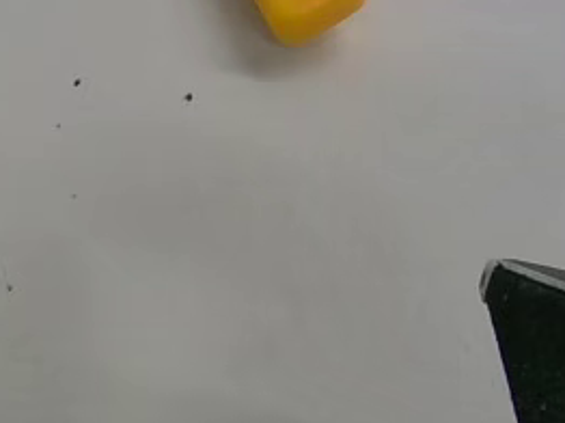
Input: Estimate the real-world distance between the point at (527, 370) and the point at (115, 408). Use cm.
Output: They're about 6.2 cm apart.
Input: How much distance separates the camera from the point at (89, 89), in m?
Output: 0.158 m.
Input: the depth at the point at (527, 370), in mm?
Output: Estimated at 95 mm.
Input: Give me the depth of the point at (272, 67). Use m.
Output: Its depth is about 0.159 m.
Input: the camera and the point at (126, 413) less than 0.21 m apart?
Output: yes
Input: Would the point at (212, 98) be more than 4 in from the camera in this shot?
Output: yes
